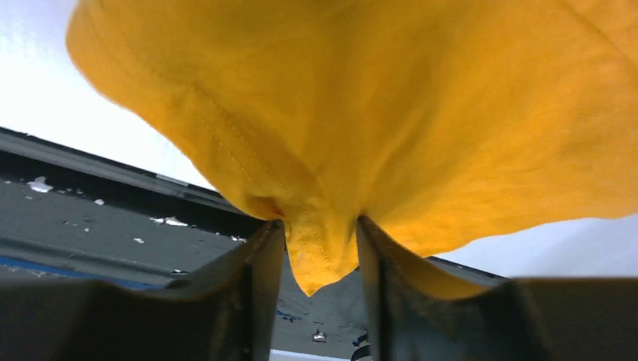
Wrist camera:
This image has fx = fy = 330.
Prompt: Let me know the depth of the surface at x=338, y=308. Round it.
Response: 8 in, roughly.

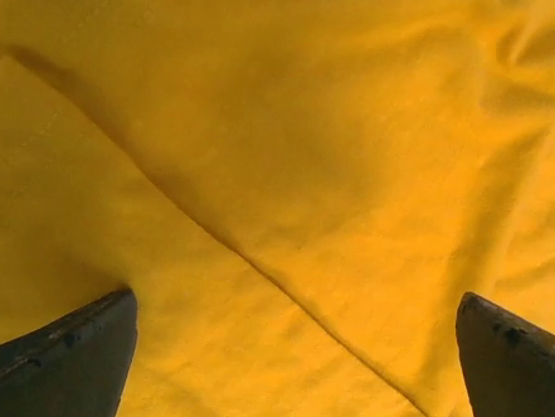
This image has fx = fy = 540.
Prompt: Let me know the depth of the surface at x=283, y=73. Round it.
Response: 6 in, roughly.

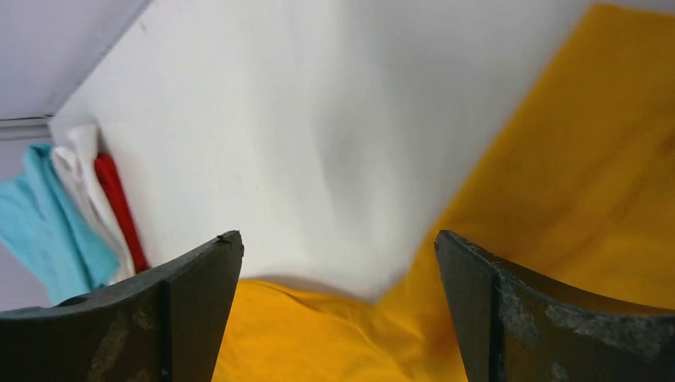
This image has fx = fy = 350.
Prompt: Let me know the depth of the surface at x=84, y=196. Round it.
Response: 15 in, roughly.

